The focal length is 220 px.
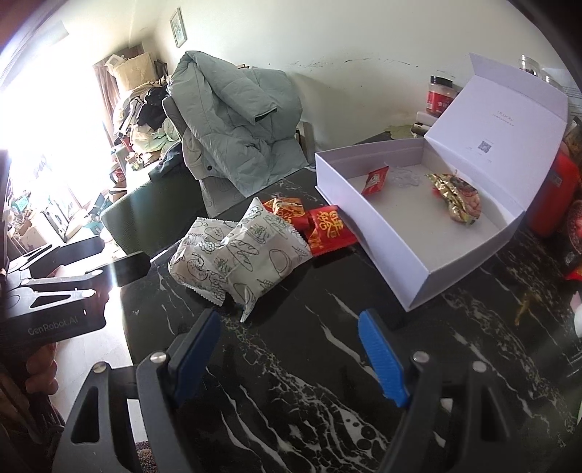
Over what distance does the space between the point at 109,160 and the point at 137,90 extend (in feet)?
3.562

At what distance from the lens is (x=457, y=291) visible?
18.4 cm

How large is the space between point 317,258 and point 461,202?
0.652 feet

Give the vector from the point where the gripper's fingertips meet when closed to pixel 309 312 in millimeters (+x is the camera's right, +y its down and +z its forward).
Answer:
(17, 19, 71)

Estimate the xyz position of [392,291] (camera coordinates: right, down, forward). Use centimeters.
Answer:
(10.1, 3.9, 20.0)

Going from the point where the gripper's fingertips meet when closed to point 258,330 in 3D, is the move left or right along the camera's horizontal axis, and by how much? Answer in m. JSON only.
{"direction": "left", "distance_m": 0.029}

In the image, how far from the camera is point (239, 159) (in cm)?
67.5

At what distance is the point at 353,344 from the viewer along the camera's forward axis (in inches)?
6.83

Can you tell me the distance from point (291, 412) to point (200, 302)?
0.144 meters

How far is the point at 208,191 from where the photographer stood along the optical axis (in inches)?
29.49

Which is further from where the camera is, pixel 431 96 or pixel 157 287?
pixel 431 96

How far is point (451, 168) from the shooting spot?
279 millimetres

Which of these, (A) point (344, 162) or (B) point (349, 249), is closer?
(B) point (349, 249)

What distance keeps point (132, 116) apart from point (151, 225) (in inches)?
61.81

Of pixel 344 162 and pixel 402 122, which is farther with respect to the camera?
pixel 402 122

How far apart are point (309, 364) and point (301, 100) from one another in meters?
0.946

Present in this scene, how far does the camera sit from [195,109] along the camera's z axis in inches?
22.52

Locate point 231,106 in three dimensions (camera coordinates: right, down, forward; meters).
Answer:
(-0.201, -0.508, 0.640)

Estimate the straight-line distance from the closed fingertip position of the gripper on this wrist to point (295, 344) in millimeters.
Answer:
68

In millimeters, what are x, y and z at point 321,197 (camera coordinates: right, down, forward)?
(46, -79, 313)

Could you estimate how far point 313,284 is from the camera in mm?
220

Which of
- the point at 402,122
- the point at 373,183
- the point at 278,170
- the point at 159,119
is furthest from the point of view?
the point at 159,119

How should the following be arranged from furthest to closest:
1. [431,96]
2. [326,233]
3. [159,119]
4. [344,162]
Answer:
[159,119] > [431,96] > [344,162] > [326,233]

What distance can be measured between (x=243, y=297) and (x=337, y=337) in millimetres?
89

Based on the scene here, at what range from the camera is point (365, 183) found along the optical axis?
315 millimetres

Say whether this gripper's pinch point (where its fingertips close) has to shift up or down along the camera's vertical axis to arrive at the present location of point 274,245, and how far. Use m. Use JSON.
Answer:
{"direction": "up", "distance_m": 0.042}

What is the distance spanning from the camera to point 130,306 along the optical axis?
9.08 inches
